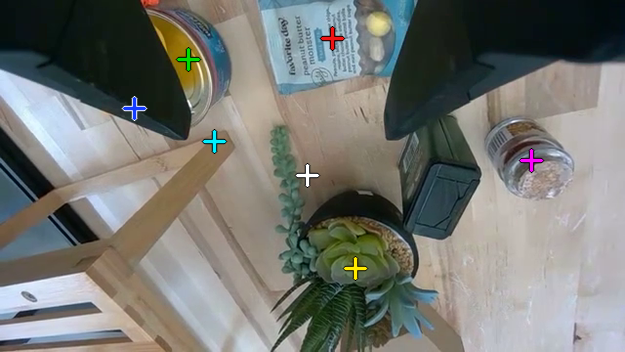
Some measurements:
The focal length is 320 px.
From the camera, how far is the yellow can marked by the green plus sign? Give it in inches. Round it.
9 inches or so.
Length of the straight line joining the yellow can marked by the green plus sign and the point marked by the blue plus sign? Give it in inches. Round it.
Roughly 6 inches.
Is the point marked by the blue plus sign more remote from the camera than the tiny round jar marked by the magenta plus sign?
No.
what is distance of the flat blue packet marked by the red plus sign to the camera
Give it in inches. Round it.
It's roughly 8 inches from the lens.
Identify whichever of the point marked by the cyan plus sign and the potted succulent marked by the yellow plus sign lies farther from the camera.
The farther one is the point marked by the cyan plus sign.
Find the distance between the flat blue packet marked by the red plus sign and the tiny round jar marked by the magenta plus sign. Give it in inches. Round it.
Roughly 6 inches in a straight line.
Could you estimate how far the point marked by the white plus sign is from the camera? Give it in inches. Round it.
Around 12 inches.
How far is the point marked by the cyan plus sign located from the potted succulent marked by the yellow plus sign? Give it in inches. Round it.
Around 6 inches.
